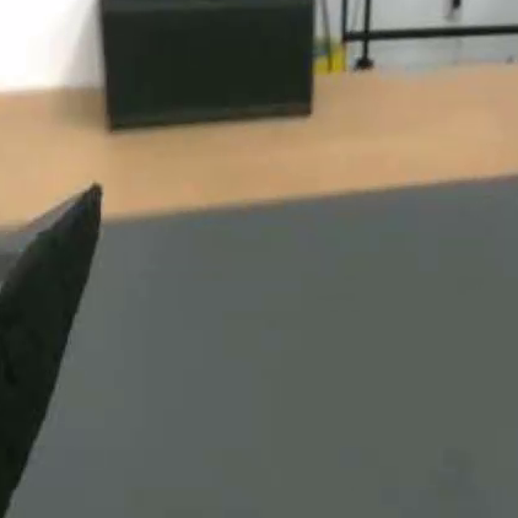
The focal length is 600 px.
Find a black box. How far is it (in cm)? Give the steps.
Location: (205, 46)
Endpoints: (105, 49), (312, 47)
Size in the image = √((312 - 105)² + (49 - 47)²) = 207 px
Physical size ≈ 19.6 cm
Depth = focal length · physical size / size in the image = 600 · 19.6 / 207 = 56.8 cm
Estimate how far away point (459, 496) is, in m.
0.26
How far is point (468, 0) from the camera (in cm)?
310.3
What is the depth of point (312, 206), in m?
0.45
